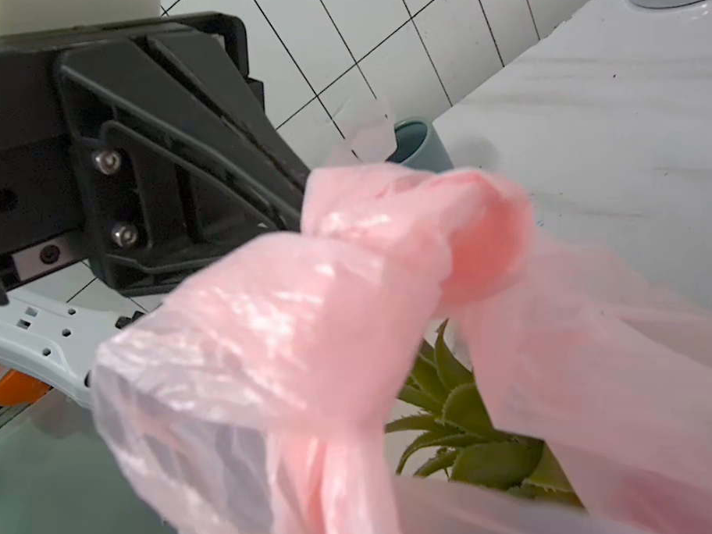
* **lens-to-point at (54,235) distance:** 15 centimeters
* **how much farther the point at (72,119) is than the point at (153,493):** 5 centimeters
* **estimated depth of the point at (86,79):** 13 centimeters
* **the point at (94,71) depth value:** 13 centimeters
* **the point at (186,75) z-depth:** 14 centimeters
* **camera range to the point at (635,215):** 42 centimeters
